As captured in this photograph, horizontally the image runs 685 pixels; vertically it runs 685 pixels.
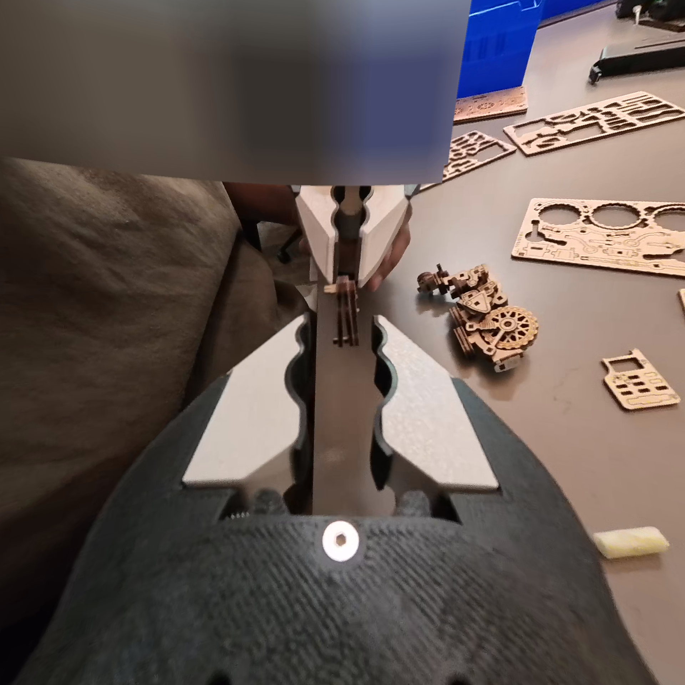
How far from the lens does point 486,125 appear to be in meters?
0.424

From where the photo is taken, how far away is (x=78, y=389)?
0.134m

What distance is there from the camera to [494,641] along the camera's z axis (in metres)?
0.040

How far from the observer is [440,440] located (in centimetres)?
7.2

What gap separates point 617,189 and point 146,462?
41.6cm

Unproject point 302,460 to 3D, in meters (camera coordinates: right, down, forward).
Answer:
(-0.010, 0.030, 0.074)

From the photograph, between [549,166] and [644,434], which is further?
[549,166]

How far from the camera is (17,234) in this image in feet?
0.394

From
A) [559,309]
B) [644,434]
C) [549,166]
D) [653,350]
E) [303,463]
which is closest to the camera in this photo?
[303,463]

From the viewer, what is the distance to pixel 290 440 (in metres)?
0.072

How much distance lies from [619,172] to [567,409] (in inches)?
11.09

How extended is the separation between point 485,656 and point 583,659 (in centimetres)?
1.3

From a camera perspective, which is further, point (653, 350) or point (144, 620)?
point (653, 350)

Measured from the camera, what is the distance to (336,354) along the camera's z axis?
0.246 m

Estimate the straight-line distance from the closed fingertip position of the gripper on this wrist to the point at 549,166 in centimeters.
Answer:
34.7

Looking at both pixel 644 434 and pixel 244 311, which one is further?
pixel 244 311

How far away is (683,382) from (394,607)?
0.233 metres

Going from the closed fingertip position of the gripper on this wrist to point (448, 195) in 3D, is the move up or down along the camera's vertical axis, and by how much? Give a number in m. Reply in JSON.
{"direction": "up", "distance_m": 0.161}

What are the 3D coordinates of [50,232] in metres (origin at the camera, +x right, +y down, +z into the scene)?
(-0.134, -0.050, 0.132)

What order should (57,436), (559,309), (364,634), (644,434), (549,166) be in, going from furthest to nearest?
(549,166) → (559,309) → (644,434) → (57,436) → (364,634)

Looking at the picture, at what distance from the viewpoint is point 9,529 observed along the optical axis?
110mm

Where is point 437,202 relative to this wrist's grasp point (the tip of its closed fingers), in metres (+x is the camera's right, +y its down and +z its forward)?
(0.112, -0.152, 0.187)

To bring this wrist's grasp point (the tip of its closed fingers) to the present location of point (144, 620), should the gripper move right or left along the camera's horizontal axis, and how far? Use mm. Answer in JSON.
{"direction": "left", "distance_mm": 28}

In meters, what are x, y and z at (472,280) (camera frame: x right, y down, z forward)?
(0.097, -0.046, 0.215)

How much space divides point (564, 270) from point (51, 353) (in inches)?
13.33

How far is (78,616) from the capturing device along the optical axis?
0.146ft
